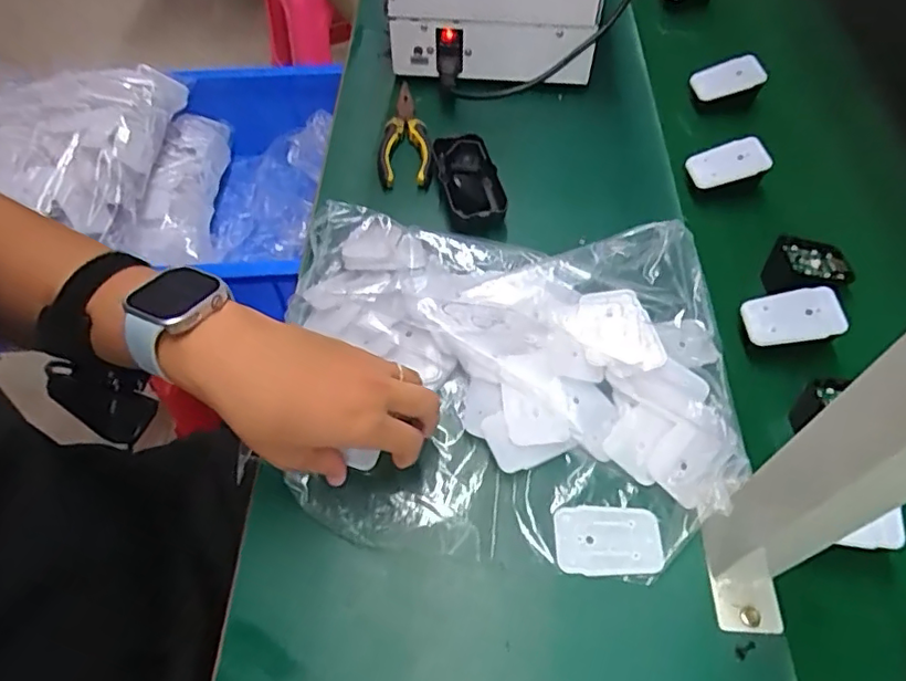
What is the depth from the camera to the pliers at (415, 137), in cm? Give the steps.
Edges: (405, 81), (386, 190)
True size parallel to the image plane ~ 11.1 cm
Apparent size = sqrt((405 - 386)**2 + (190 - 81)**2) = 111 px
Focal length ~ 630 px
Depth = focal length * true size / apparent size = 630 * 11.1 / 111 = 63.0 cm
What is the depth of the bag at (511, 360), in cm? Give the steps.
Edges: (289, 474), (749, 474)
True size parallel to the image plane ~ 34.3 cm
Apparent size = 749 - 289 = 460 px
Depth = focal length * true size / apparent size = 630 * 34.3 / 460 = 47.0 cm
